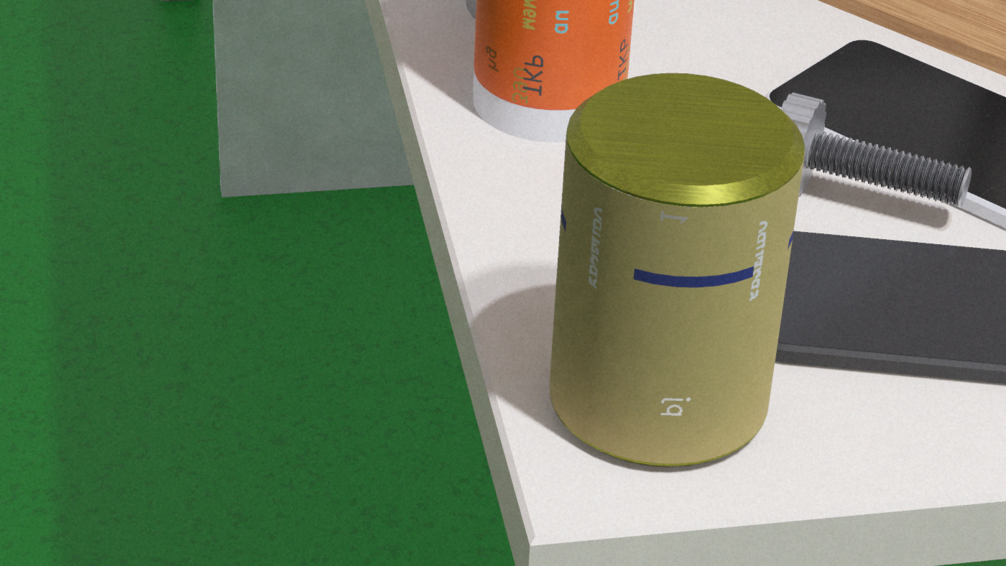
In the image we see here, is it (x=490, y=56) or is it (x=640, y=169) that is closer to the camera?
(x=640, y=169)

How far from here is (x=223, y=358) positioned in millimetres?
2201

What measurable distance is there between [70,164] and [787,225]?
1.894m

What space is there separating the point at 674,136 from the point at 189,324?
63.73 inches

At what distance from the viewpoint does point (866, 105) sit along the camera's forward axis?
89.1 centimetres

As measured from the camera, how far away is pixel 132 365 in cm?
218.6

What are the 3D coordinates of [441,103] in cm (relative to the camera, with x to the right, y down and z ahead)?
(-2.5, -7.4, 89.5)

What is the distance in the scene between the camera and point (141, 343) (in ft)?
7.270

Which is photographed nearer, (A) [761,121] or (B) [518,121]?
(A) [761,121]

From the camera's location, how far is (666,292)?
2.197ft

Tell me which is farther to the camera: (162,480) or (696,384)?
(162,480)

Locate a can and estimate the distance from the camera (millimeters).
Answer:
(672, 266), 664 millimeters

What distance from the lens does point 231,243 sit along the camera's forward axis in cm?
236.4

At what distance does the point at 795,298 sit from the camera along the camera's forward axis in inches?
30.73

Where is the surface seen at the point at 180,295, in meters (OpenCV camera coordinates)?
(-0.336, 0.013, 2.285)

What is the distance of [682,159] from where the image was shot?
0.662 m

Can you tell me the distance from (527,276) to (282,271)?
5.078ft

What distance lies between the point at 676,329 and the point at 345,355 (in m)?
1.553
